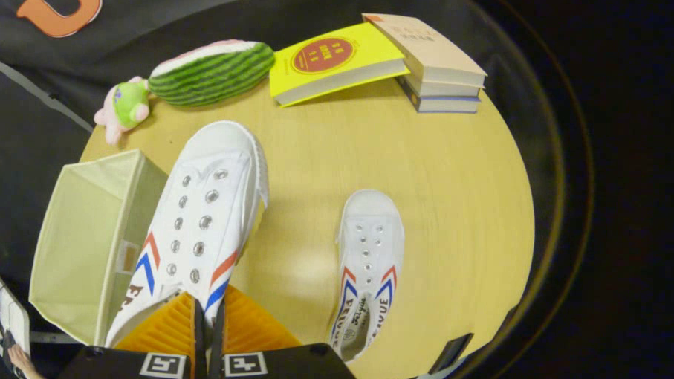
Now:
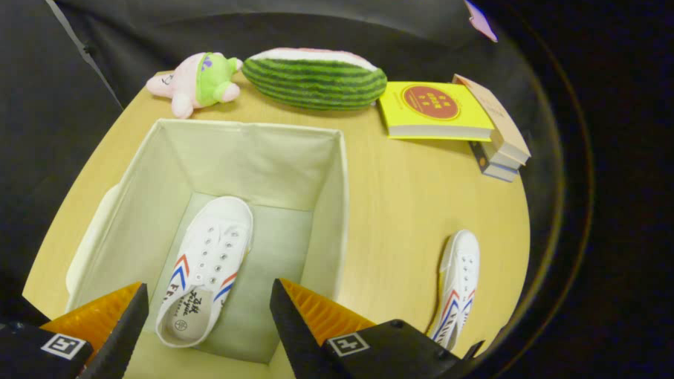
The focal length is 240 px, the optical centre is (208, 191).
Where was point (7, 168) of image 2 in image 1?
[21, 204]
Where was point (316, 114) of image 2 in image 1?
[213, 106]
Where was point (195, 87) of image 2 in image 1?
[116, 116]
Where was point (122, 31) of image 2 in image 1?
[69, 76]
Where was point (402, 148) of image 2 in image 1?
[296, 114]
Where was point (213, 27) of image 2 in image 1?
[132, 52]
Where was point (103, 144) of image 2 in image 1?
hidden
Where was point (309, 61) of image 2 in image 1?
[177, 68]
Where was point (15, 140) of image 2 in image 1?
[20, 182]
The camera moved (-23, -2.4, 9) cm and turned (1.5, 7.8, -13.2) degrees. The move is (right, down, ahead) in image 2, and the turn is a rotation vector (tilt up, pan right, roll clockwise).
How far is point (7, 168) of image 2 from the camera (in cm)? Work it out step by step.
In image 1: (21, 204)
Lens distortion: too large to triangulate
Depth ≈ 61.1 cm
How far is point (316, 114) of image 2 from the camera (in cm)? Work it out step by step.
In image 1: (213, 106)
Lens distortion: too large to triangulate
Depth ≈ 43.9 cm
